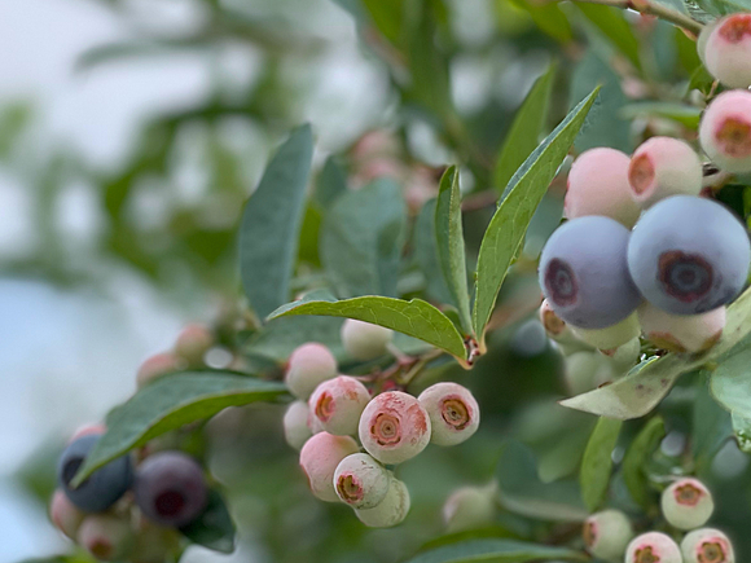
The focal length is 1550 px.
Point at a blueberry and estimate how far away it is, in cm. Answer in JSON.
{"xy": [689, 255], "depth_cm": 19.5}
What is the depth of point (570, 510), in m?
0.314
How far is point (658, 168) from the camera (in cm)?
20.6
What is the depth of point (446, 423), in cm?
24.3
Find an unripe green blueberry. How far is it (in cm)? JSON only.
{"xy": [745, 49], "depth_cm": 20.4}
